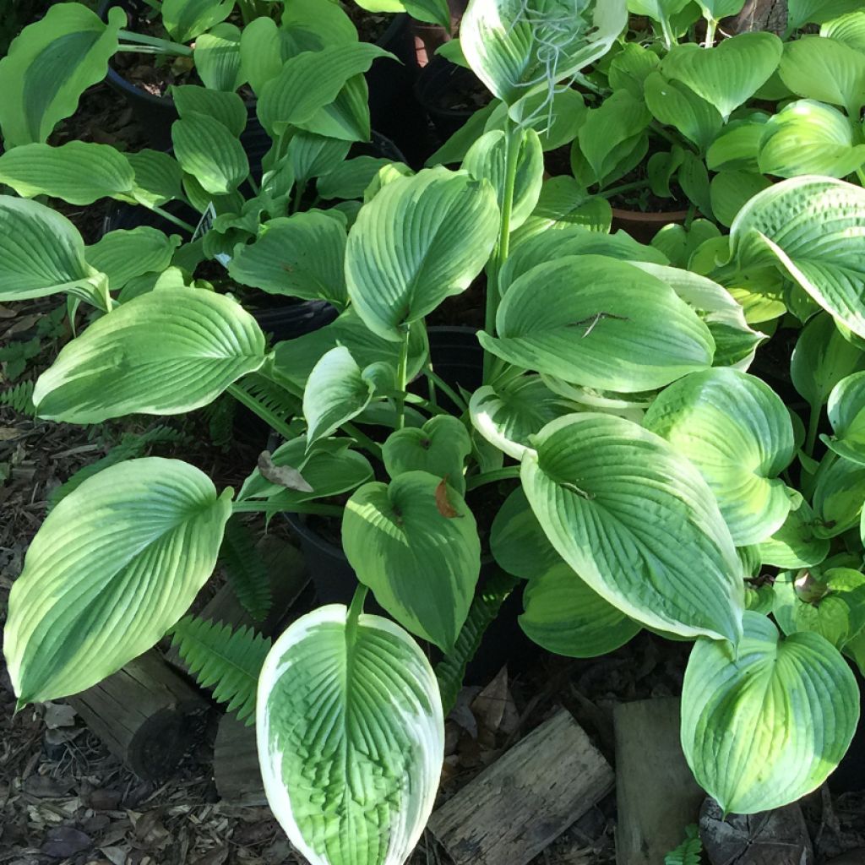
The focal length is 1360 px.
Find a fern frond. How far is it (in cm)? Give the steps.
Position in the image: (471, 637)
Edge pixels: (442, 706), (504, 573)
Apparent size = √((504 − 442)² + (706 − 573)²) = 147 px
Real size ≈ 17.0 cm
Distance from the camera = focal length × real size ÷ apparent size = 1360 × 17.0 ÷ 147 = 157.3 cm
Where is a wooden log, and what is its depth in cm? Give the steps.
Position in the image: (143, 715)
Edge pixels: (95, 686), (191, 743)
Apparent size = √((191 − 95)² + (743 − 686)²) = 112 px
Real size ≈ 14.4 cm
Distance from the camera = focal length × real size ÷ apparent size = 1360 × 14.4 ÷ 112 = 174.9 cm
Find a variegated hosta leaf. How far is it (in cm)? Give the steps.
Position in the image: (152, 357)
Edge pixels: (33, 397), (256, 324)
Apparent size = √((256 − 33)² + (397 − 324)²) = 235 px
Real size ≈ 24.6 cm
Distance from the camera = focal length × real size ÷ apparent size = 1360 × 24.6 ÷ 235 = 142.4 cm
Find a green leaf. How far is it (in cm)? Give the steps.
Position in the image: (600, 326)
Edge pixels: (499, 311), (714, 344)
Apparent size = √((714 − 499)² + (344 − 311)²) = 218 px
Real size ≈ 22.2 cm
Distance from the camera = focal length × real size ÷ apparent size = 1360 × 22.2 ÷ 218 = 138.5 cm
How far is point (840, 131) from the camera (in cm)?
168.0
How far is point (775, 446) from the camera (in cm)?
145.5
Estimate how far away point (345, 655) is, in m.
1.40
